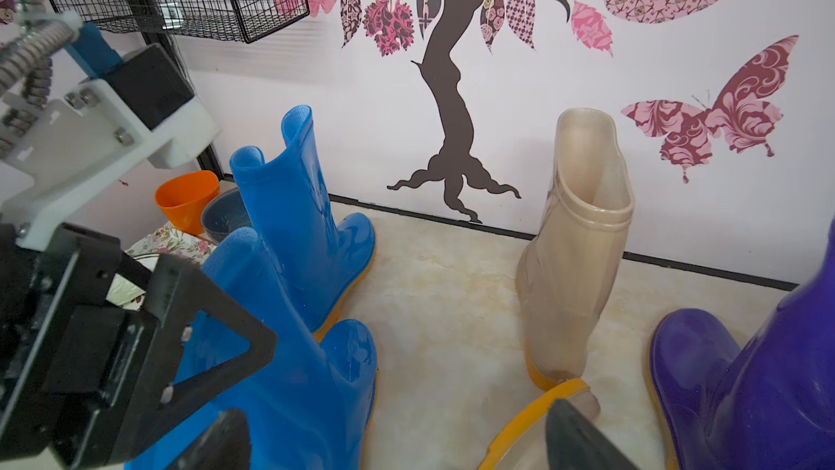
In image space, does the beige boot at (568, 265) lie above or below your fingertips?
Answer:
above
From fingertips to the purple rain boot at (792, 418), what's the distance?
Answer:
~31.7 centimeters
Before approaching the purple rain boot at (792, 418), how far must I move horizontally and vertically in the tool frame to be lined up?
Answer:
right: 26.8 centimeters; down: 13.4 centimeters
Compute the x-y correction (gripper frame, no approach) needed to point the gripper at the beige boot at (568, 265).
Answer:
right: 14.2 centimeters; down: 7.8 centimeters
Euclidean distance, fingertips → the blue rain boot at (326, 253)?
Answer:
~38.7 centimeters
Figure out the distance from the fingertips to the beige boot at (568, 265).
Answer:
~25.2 centimeters
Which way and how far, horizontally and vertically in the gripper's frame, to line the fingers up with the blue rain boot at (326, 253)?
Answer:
left: 9.6 centimeters; down: 15.9 centimeters
